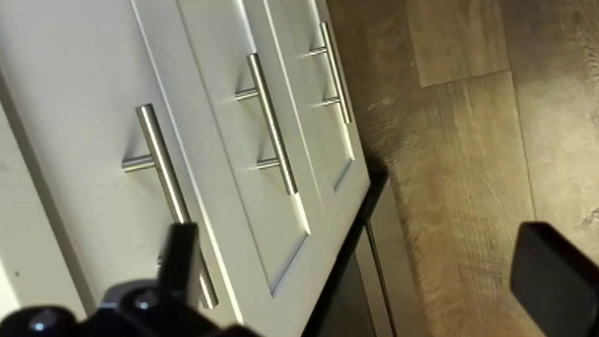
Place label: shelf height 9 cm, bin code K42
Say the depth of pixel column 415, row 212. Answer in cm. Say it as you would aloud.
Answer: One hundred twenty centimetres
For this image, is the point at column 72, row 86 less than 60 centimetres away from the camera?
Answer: Yep
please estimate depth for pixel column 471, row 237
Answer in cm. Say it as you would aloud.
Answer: One hundred eighteen centimetres
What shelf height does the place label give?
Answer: The label gives a shelf height of 9 cm.
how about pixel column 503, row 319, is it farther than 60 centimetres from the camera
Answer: Yep
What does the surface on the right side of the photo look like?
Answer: Brown wood-look planks
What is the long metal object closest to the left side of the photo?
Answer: A bar handle
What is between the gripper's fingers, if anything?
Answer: Nothing
